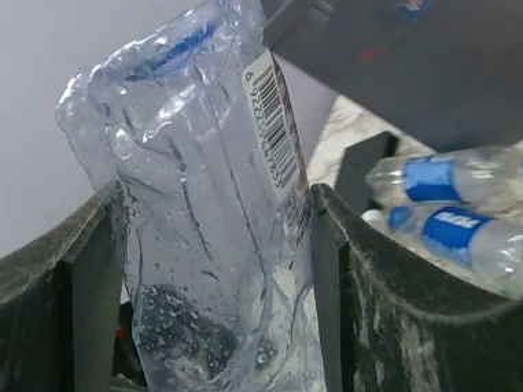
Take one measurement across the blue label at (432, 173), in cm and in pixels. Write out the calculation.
Physical span ≈ 4.7 cm
Edge pixels: (432, 156), (432, 199)
Span in pixels = 199 − 156 = 43 px
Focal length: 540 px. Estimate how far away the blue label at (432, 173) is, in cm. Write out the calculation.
Distance from the camera = focal length × physical span / span in pixels = 540 × 4.7 / 43 = 59.0 cm
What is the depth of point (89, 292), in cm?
9.3
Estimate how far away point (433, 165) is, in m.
0.588
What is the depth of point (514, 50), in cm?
50.6
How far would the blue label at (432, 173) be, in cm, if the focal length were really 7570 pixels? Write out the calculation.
Distance from the camera = focal length × physical span / span in pixels = 7570 × 4.7 / 43 = 827.4 cm
